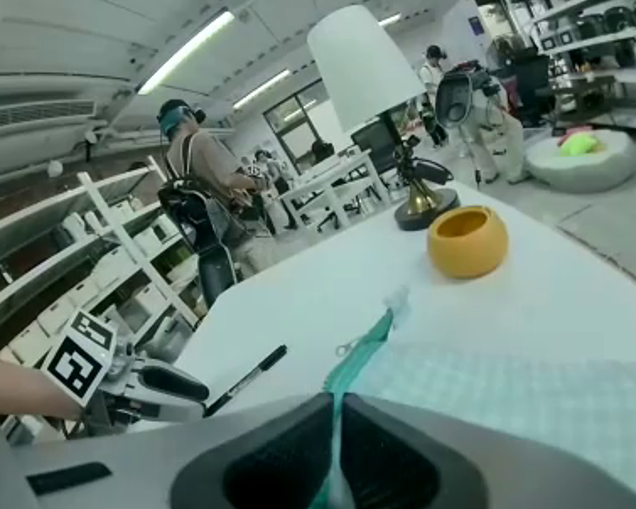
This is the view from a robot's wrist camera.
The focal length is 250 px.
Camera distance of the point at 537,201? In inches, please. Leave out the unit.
58
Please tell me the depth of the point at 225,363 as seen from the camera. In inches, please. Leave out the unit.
16
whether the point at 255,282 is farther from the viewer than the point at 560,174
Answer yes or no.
no
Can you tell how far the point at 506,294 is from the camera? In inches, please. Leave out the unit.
9
